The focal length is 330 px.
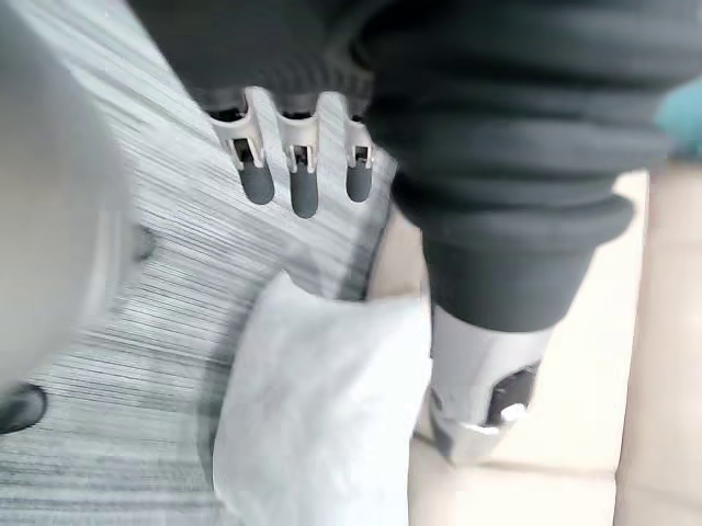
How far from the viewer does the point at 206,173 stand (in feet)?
1.93

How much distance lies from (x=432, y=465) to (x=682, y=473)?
0.60 meters

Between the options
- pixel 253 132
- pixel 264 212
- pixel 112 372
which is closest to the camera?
pixel 253 132

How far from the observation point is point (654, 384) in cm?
71.6

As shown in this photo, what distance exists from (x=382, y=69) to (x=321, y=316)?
0.45 m

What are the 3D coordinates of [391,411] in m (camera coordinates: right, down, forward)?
(0.034, 0.153, 0.366)

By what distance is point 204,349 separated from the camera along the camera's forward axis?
570mm

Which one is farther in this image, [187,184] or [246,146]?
[187,184]

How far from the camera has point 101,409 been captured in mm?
490

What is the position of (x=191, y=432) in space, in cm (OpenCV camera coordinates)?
(-28.1, 26.5, 55.4)

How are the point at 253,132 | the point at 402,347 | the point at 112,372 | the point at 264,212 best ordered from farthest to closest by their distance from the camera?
1. the point at 264,212
2. the point at 112,372
3. the point at 402,347
4. the point at 253,132

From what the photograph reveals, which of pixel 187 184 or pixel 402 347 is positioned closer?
pixel 402 347

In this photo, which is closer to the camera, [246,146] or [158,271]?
[246,146]

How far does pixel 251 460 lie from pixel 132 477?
213 mm

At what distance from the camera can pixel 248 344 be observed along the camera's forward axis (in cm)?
58.1

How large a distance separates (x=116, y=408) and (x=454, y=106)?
24.91 inches

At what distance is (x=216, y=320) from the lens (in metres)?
0.58

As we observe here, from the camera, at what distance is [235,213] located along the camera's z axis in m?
0.61

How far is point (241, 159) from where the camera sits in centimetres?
14.2

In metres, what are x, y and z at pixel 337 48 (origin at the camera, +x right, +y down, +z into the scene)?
(-0.004, -0.041, 0.061)

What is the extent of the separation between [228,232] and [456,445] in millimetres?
585

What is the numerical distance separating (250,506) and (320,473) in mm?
150

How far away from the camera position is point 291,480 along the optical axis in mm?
398
